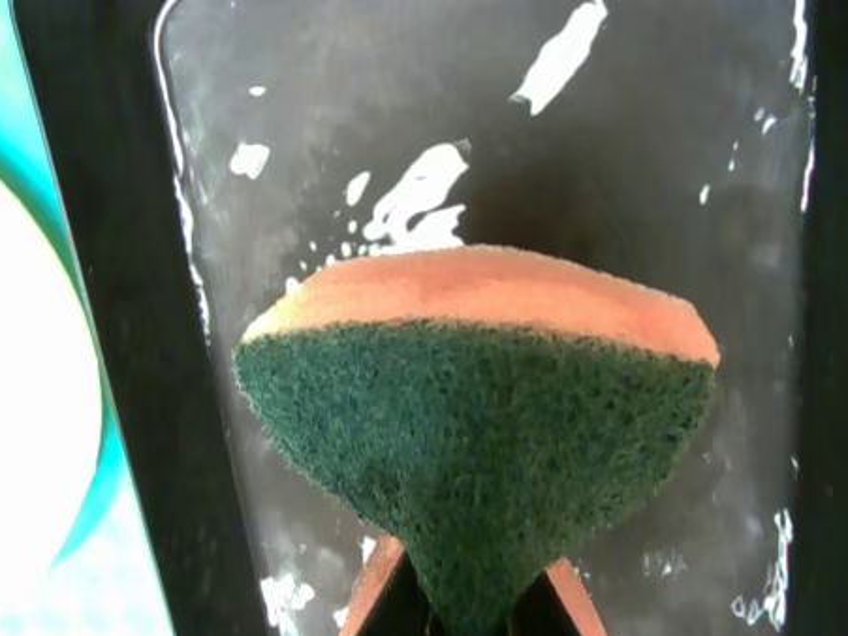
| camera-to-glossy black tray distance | 165 millimeters |
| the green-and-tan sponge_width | 46 millimeters |
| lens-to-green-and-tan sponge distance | 70 millimeters |
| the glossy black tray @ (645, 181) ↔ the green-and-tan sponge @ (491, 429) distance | 118 millimeters |
